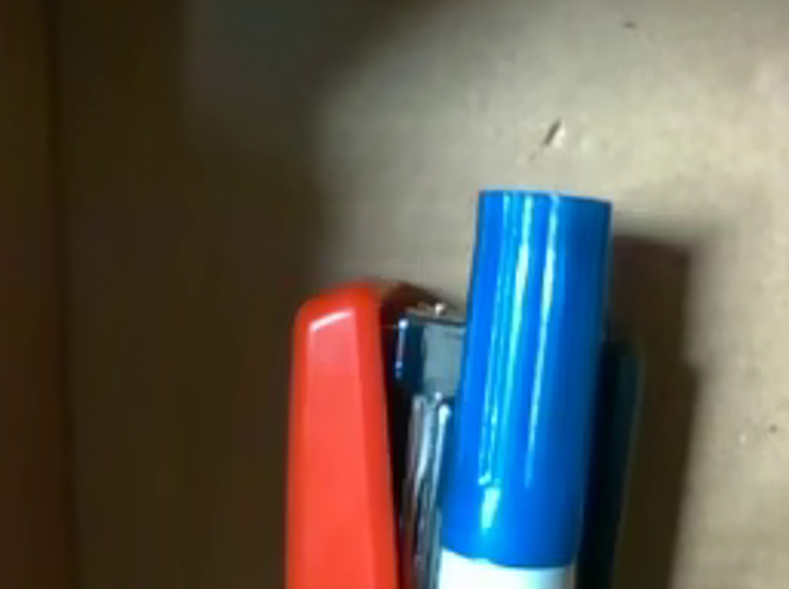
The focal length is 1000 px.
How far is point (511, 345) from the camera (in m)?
0.101
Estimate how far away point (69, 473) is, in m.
0.141
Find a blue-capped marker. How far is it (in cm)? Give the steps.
Pixel: (523, 409)
Edges: (441, 552), (575, 566)
Apparent size = √((575 - 441)² + (566 - 552)²) = 135 px
Real size ≈ 1.4 cm
Distance from the camera = focal length · real size / apparent size = 1000 · 1.4 / 135 = 10.4 cm
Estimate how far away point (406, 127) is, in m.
0.127
